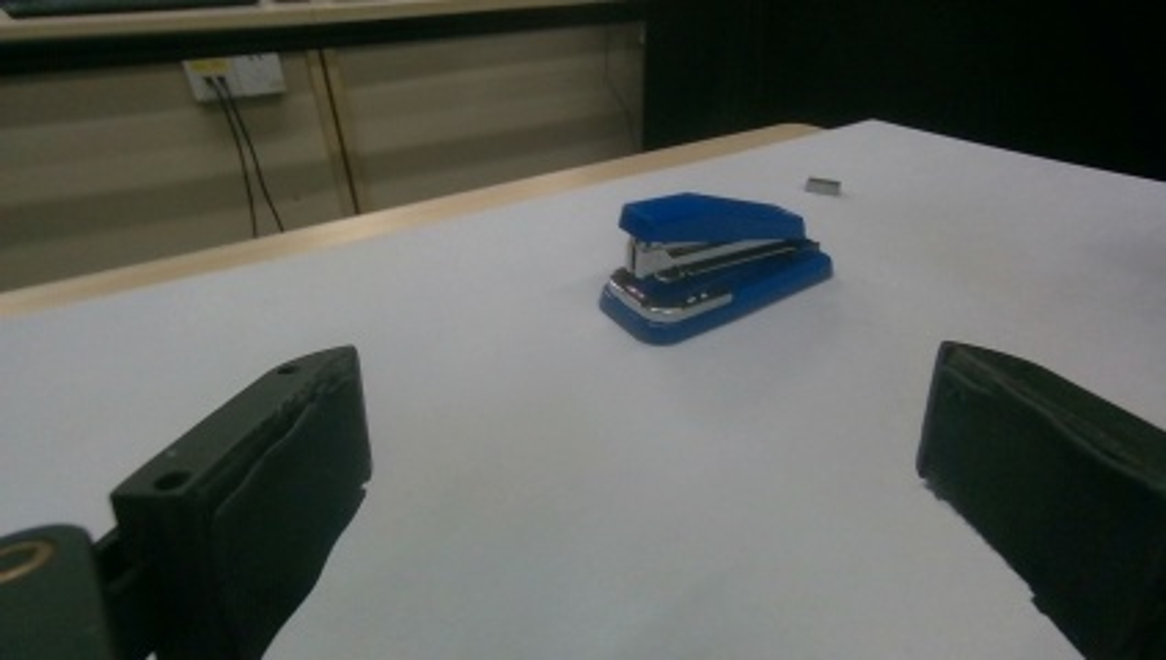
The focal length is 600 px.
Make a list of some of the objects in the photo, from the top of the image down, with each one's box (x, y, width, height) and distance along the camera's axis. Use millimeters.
1. white power outlet: [184, 52, 102, 50], 1217 mm
2. blue stapler: [600, 192, 233, 152], 303 mm

